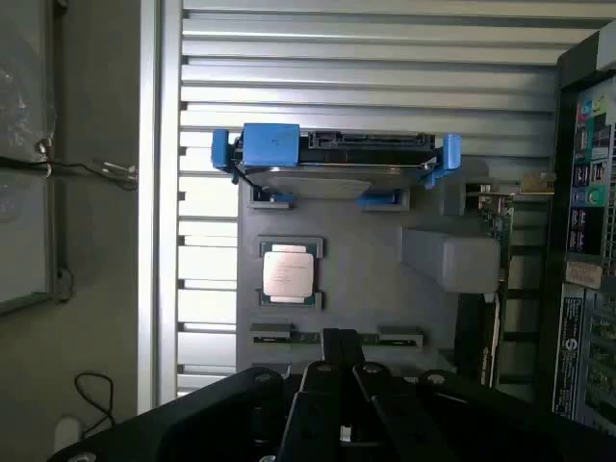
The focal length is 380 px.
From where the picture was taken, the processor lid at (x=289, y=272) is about 13 inches away.
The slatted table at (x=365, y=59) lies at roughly 13 inches from the camera.
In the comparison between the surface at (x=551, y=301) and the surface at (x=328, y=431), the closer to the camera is the surface at (x=328, y=431).
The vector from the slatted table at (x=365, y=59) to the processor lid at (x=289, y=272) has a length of 8 inches.
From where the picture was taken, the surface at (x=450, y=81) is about 13 inches away.
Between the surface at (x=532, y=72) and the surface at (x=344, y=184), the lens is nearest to the surface at (x=344, y=184).
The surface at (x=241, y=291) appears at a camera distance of 13 inches.
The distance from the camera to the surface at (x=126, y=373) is 49 inches.
